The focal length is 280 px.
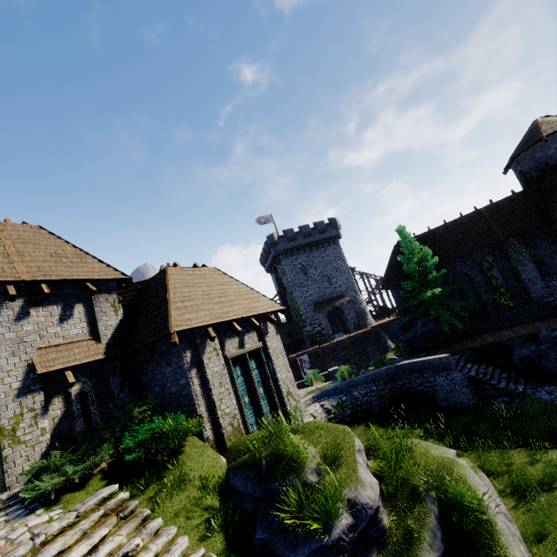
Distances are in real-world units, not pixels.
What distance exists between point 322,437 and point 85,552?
5.25 meters

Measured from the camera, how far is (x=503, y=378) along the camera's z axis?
14773 mm

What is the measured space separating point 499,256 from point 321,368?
76.9 ft

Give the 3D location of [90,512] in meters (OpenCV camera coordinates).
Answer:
(-4.06, 5.06, 6.03)

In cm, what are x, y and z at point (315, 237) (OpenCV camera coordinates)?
(556, -622, 4188)

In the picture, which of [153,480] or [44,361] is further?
[44,361]

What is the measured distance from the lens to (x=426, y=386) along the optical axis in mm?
15898

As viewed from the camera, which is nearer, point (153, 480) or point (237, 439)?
point (153, 480)

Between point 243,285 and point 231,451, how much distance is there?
7664 millimetres

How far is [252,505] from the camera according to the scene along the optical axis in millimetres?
6441

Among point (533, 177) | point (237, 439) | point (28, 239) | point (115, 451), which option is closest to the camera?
point (115, 451)

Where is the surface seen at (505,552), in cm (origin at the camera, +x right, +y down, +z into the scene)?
(404, 488, 496)

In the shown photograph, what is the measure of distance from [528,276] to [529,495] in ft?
57.9

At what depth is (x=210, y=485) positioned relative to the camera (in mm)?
7391

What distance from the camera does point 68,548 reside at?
528cm

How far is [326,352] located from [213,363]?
90.0ft

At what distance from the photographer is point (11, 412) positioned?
786 centimetres

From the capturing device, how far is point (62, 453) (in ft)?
25.0

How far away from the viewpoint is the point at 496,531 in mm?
5246

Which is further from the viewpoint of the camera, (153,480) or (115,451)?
(115,451)

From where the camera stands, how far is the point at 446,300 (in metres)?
20.8

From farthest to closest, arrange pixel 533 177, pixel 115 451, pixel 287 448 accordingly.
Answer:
1. pixel 533 177
2. pixel 115 451
3. pixel 287 448

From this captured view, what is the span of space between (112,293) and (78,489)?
261 inches
